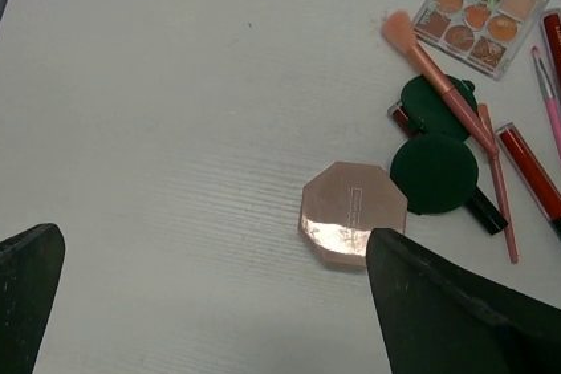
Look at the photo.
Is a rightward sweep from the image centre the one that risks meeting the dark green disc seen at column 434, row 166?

yes

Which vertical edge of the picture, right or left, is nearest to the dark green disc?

right

